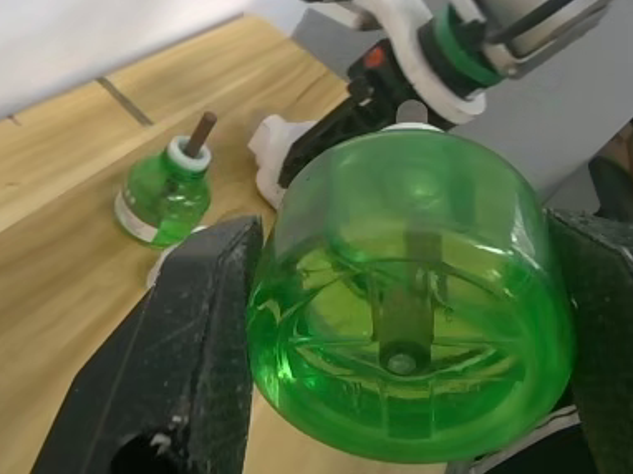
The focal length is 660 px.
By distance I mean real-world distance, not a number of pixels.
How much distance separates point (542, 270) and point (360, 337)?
0.98 inches

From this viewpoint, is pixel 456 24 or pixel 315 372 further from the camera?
pixel 456 24

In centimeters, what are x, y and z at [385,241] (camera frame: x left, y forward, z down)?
(-0.8, 7.9, 0.0)

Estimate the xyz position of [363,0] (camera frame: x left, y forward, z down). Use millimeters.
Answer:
(-23, 311, -116)

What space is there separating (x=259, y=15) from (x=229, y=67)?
0.108 metres

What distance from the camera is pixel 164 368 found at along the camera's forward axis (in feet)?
0.216

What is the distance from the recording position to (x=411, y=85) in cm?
31.4

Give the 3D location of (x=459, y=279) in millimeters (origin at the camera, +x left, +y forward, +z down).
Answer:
(-17, 79, 5)

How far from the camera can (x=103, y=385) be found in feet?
0.215

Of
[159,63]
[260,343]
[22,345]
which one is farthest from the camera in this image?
[159,63]

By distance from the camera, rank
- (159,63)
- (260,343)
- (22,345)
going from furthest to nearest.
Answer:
(159,63), (22,345), (260,343)

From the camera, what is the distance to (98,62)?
0.410m

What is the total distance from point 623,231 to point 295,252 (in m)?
0.042

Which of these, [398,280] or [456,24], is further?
[456,24]

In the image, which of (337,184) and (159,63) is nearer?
(337,184)

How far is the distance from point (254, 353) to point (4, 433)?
0.653 feet

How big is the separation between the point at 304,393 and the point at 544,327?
0.112 ft

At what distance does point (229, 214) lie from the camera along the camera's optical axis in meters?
0.381

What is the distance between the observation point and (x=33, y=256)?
30.2 centimetres

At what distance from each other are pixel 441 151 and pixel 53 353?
23.2cm

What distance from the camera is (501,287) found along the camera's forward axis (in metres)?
0.078

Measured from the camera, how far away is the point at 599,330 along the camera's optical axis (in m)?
0.079

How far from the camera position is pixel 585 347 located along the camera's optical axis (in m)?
0.083
